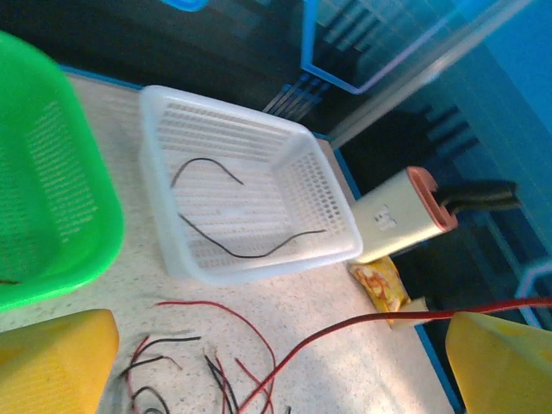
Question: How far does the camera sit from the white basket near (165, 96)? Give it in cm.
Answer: ~42.4 cm.

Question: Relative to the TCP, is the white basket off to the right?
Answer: No.

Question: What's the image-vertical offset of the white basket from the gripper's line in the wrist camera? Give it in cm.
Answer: Up: 0.5 cm.

